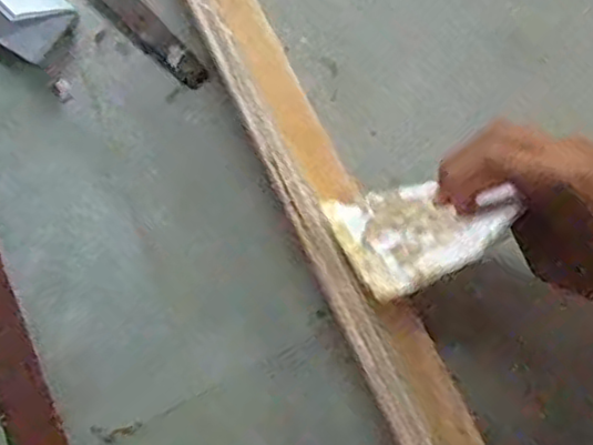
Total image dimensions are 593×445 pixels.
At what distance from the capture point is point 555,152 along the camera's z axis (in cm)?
38.3

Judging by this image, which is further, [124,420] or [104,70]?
[104,70]

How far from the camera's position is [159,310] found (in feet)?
1.592

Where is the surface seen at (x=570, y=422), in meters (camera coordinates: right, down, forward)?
(0.163, 0.118, 0.454)

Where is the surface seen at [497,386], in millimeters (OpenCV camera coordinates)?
(119, 96, 452)

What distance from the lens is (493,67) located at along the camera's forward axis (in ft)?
1.704

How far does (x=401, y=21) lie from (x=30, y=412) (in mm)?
344

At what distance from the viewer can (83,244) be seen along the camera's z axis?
1.634ft

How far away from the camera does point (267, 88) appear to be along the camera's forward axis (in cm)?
50.3

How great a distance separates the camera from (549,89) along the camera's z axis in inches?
20.24

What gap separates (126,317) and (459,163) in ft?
0.739

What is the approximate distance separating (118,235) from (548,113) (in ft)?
0.980

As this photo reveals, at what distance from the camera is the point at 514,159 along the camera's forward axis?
376mm

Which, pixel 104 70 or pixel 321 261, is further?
pixel 104 70

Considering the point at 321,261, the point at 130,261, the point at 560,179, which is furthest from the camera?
the point at 130,261

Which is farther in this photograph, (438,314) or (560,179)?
(438,314)

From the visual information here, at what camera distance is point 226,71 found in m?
0.468

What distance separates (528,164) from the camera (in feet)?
1.233

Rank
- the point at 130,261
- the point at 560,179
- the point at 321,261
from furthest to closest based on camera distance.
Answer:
1. the point at 130,261
2. the point at 321,261
3. the point at 560,179

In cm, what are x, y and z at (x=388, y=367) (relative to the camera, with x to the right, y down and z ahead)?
(5.1, 7.9, 42.3)

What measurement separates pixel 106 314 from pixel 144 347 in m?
0.032

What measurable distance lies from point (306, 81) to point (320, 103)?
19 millimetres

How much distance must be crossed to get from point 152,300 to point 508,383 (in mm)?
223
